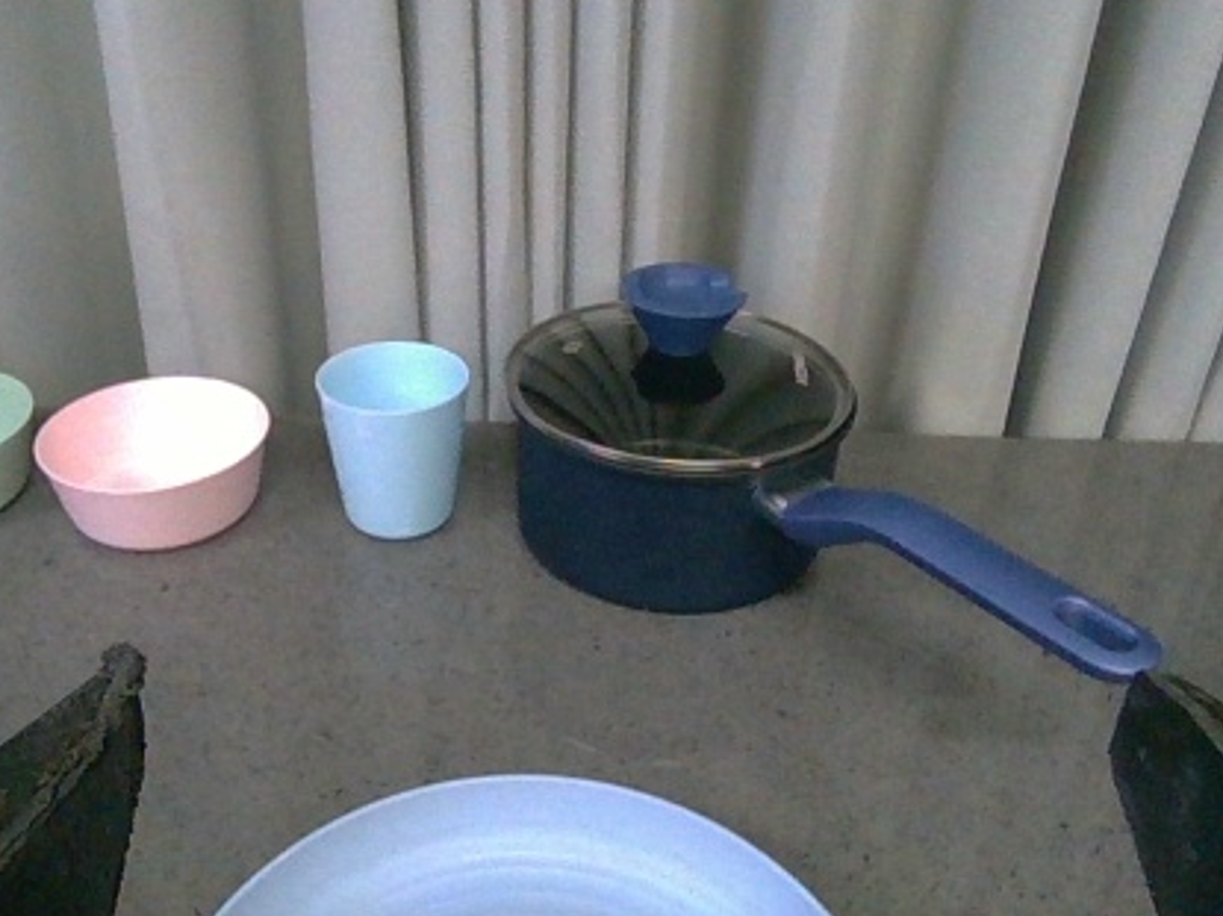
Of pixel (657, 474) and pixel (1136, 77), pixel (657, 474) is lower.
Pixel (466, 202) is 14 centimetres above the table.
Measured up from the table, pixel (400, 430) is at 7 centimetres.
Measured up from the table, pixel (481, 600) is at 0 centimetres.
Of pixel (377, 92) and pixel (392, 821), pixel (392, 821) is lower.
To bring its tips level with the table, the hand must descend 28 centimetres.
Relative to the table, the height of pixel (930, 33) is 23 centimetres.
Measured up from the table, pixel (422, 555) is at 0 centimetres.
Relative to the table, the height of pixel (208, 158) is 17 centimetres.
